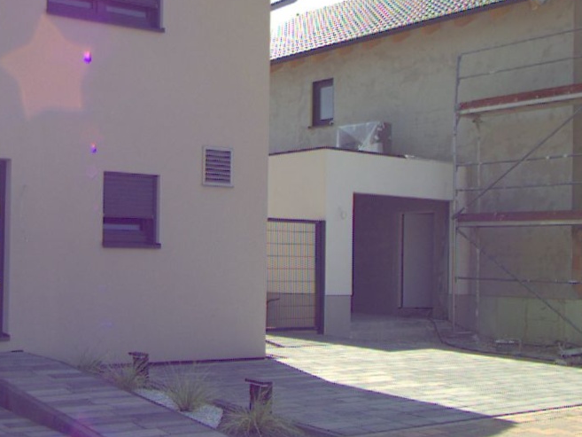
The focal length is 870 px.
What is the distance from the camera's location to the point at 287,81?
21877 millimetres

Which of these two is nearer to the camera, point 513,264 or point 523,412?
point 523,412

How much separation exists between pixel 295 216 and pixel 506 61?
519 cm

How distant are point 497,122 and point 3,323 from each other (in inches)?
448

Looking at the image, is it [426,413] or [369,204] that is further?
[369,204]

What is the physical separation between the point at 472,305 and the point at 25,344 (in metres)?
10.6

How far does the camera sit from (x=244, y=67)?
11.7 meters

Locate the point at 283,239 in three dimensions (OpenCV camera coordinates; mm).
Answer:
(-177, 367, 15969)

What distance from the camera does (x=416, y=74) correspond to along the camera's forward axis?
19.2m

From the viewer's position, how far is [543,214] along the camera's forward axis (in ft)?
52.7

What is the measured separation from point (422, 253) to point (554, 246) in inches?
134

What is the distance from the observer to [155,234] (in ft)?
35.3

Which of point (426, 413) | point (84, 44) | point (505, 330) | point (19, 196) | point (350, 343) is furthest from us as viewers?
point (505, 330)

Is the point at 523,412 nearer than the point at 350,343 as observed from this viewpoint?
Yes

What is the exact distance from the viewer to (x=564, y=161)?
16.9 m

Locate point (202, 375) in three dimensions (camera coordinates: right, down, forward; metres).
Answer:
(-0.96, 1.62, 9.38)

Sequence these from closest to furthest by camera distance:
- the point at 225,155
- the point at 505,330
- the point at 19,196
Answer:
the point at 19,196 < the point at 225,155 < the point at 505,330

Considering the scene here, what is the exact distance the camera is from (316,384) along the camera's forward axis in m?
9.04

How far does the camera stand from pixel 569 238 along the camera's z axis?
1695cm

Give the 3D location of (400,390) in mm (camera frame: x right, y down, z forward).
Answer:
(1025, 1620, 8929)

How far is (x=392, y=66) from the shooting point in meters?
19.6

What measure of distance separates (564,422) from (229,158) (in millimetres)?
5352

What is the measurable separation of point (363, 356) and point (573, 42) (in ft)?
27.7
